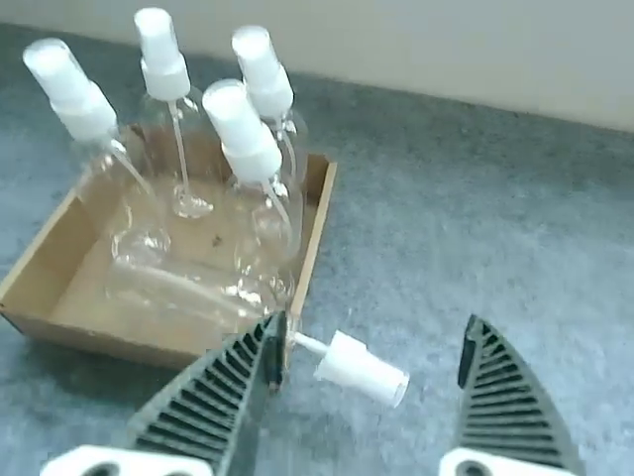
The z-distance from the camera to pixel (295, 214) is 241 mm.
Looking through the camera, pixel (109, 30) is about 448 mm away.
Pixel (35, 174) is at a depth of 334 mm.
